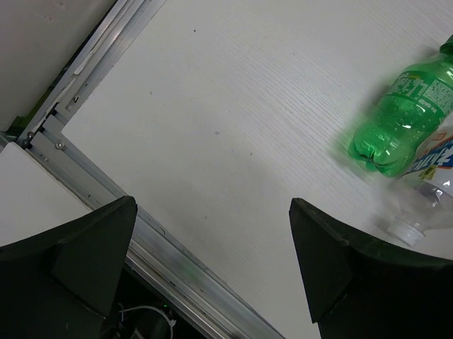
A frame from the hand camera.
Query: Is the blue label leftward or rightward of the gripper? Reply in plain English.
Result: I'd say right.
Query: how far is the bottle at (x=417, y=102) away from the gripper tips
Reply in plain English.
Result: 23.7 cm in a straight line.
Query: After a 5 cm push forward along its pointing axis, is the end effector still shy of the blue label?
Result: yes
